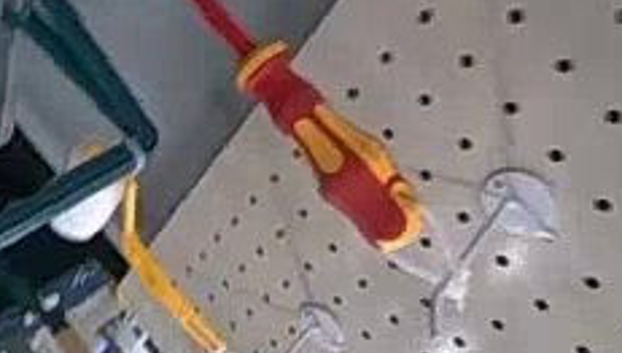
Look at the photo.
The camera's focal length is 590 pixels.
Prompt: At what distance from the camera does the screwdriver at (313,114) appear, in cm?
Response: Its depth is about 23.8 cm.

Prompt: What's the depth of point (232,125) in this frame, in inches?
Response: It's roughly 16.9 in from the lens.

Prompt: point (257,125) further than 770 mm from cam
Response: No

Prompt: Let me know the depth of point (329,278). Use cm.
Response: 38.6 cm.

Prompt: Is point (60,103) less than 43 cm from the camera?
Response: No

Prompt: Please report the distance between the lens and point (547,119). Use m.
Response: Its depth is about 0.271 m.

